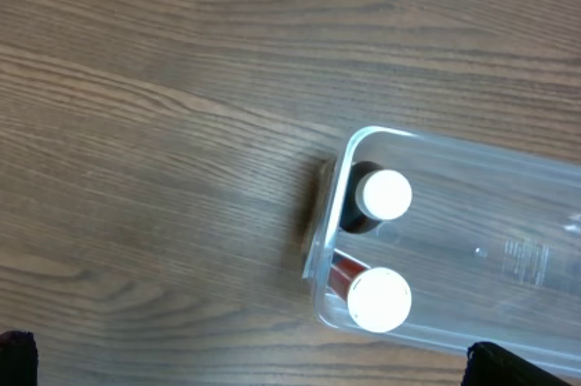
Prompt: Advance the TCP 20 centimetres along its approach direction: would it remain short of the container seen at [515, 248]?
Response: Yes.

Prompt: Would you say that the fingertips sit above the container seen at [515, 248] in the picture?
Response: No.

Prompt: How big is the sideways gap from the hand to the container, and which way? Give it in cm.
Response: 23.1 centimetres to the right to line up with the container.

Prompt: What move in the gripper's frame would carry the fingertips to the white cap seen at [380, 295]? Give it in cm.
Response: The TCP reaches the white cap seen at [380, 295] after a tool-frame translation of 7.0 centimetres to the right, 7.7 centimetres down and 11.9 centimetres forward.

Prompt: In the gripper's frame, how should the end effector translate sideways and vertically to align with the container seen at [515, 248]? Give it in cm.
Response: The sideways and vertical offset from the gripper's axis to the container seen at [515, 248] is 23.1 centimetres to the right and 13.6 centimetres down.

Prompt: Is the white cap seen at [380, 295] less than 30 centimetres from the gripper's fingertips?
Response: Yes.

